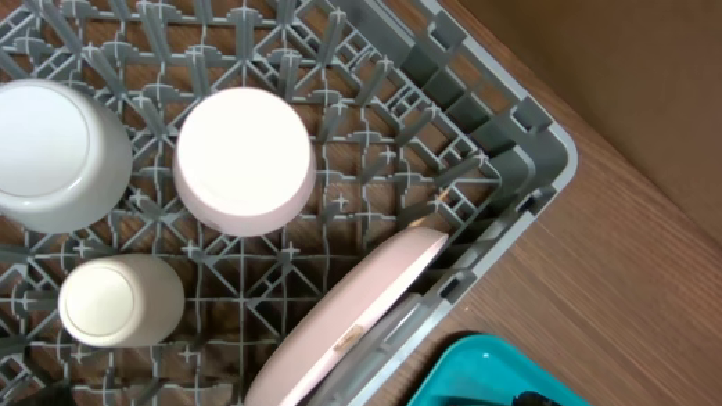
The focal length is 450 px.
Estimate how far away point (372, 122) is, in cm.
43.8
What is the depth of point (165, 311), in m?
0.335
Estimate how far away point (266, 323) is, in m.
0.401
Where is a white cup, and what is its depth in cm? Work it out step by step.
Location: (46, 143)
Edges: (9, 218), (81, 92)
Span in the image = √((81 − 9)² + (218 − 92)²) = 145 px
True span ≈ 10.4 cm
Depth = focal length × true span ÷ span in the image = 450 × 10.4 ÷ 145 = 32.3 cm
